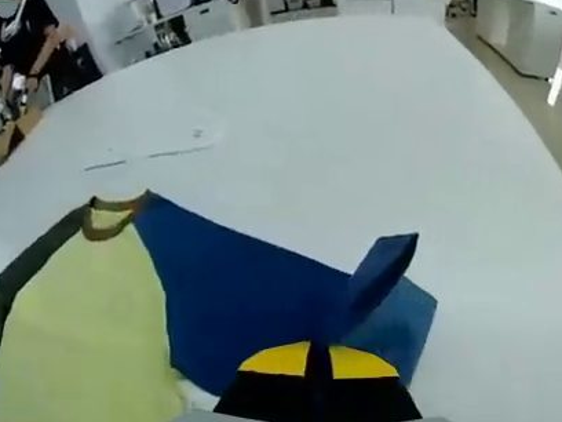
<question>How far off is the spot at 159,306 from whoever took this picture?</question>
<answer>~23.8 centimetres</answer>
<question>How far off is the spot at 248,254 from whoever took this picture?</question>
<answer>~25.7 centimetres</answer>
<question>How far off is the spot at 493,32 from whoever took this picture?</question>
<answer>~186.4 centimetres</answer>
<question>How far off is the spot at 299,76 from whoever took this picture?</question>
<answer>~47.2 centimetres</answer>
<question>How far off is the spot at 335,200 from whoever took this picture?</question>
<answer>~27.8 centimetres</answer>
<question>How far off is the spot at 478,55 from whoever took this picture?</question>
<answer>~200.0 centimetres</answer>
